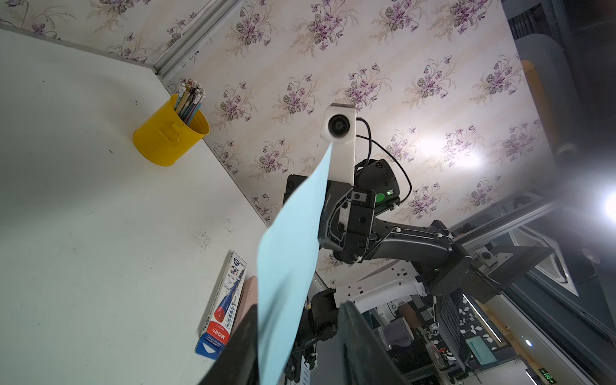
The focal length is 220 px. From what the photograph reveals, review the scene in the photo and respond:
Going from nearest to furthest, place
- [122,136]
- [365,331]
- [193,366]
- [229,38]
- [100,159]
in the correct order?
[365,331]
[193,366]
[100,159]
[122,136]
[229,38]

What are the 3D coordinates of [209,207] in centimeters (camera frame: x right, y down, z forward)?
(-24.0, 4.2, 54.5)

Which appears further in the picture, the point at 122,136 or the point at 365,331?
the point at 122,136

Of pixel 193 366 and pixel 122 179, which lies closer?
pixel 193 366

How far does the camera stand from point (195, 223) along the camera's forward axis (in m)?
0.479

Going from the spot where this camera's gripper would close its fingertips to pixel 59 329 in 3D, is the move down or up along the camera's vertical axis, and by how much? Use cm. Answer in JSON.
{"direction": "down", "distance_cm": 9.1}

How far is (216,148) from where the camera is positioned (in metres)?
0.800

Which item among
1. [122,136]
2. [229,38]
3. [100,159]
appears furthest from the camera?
[229,38]

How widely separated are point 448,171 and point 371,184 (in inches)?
25.75

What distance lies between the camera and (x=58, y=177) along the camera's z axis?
0.991 ft

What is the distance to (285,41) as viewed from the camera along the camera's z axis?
2.260ft

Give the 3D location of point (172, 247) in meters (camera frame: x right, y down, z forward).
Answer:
(-0.244, 0.100, 0.399)

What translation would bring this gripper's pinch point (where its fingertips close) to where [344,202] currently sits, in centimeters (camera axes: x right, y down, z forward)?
(4.3, -3.7, 13.7)

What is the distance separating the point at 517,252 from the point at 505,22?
0.676 meters

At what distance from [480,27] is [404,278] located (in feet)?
2.469

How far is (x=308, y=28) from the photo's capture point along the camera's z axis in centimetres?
67.5

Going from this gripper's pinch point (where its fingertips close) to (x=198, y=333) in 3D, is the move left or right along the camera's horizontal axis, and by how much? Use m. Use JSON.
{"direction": "left", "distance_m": 0.176}

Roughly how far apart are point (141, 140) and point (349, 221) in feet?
1.473

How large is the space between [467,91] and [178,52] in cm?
95.0

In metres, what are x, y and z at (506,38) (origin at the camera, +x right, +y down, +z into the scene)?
(0.630, -0.443, 0.671)

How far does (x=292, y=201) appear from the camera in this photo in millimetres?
81

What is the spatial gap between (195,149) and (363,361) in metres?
0.669

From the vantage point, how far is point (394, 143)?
2.554 ft

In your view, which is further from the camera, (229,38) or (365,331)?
(229,38)

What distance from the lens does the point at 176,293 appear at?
36.2cm

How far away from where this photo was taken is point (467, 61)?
0.694 meters

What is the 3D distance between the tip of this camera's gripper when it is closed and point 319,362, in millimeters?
655
